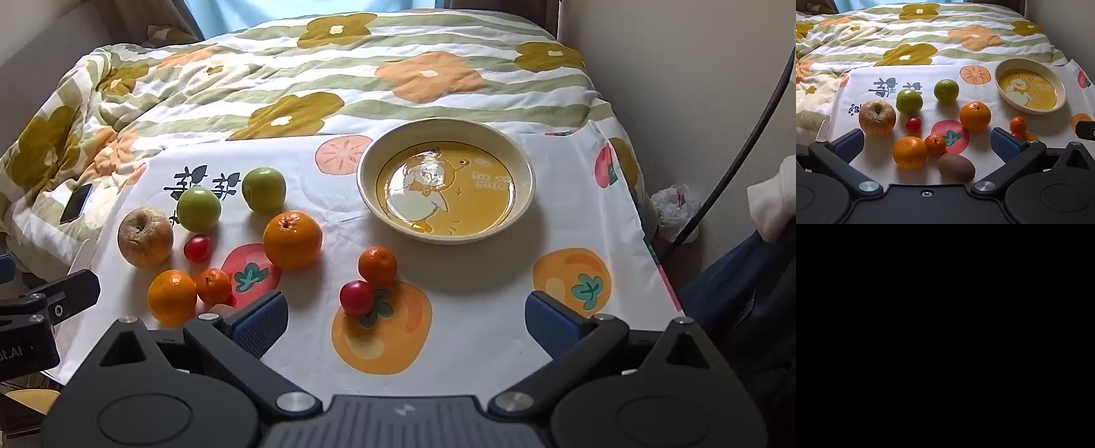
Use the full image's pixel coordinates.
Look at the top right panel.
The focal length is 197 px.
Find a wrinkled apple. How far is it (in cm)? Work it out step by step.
Location: (877, 118)
Edge pixels: (877, 99), (877, 136)
Size in pixels = 136 - 99 = 37 px
Actual size ≈ 6.8 cm
Distance = focal length * actual size / size in pixels = 197 * 6.8 / 37 = 36.2 cm
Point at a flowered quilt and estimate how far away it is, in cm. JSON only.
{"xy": [904, 34], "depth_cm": 105.2}
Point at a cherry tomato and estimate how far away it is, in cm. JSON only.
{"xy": [914, 123], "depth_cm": 36.8}
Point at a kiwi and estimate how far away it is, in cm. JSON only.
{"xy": [956, 167], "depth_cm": 28.4}
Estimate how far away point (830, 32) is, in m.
1.074
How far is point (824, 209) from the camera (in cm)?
4.5
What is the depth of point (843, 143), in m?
0.114
